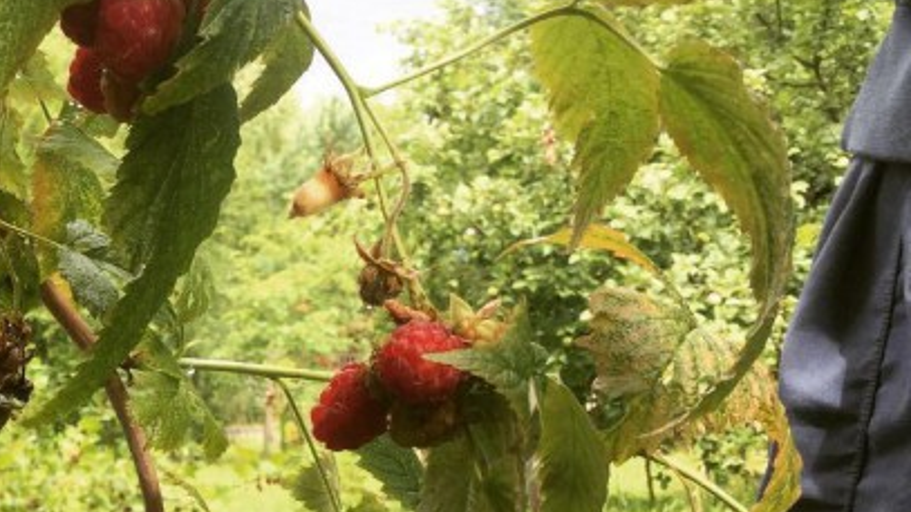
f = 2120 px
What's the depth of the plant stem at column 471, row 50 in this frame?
52.7 centimeters, roughly.
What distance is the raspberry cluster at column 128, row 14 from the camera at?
About 47.3 centimeters from the camera.
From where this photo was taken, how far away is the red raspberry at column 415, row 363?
50.9 centimeters.
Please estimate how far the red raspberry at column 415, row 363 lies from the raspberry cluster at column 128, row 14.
Best guess: 10.9 centimeters.
